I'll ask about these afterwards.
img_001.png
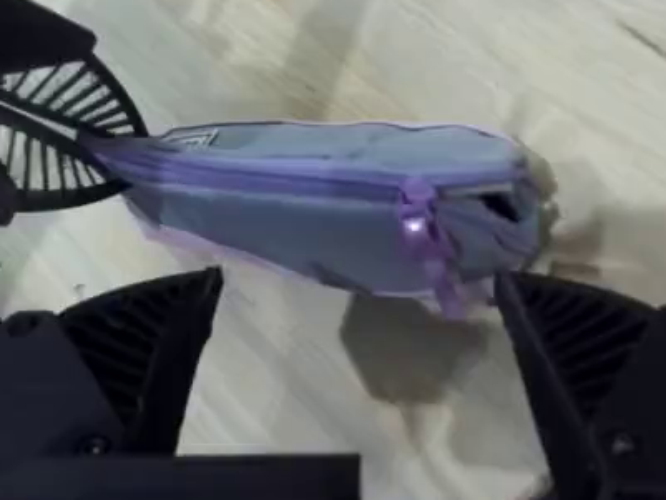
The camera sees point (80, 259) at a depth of 40.5 cm.
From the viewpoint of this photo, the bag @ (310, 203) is 22.7 cm away.
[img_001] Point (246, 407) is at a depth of 35.6 cm.
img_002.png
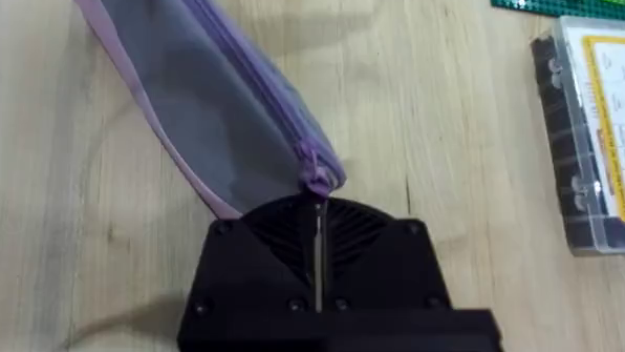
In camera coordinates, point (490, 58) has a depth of 34.1 cm.
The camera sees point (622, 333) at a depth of 31.1 cm.
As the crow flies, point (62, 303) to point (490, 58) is 37.7 cm.
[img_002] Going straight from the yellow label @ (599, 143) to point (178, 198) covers 32.3 cm.
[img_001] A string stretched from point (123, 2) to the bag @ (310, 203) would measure 24.5 cm.
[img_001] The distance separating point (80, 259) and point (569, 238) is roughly 30.3 cm.
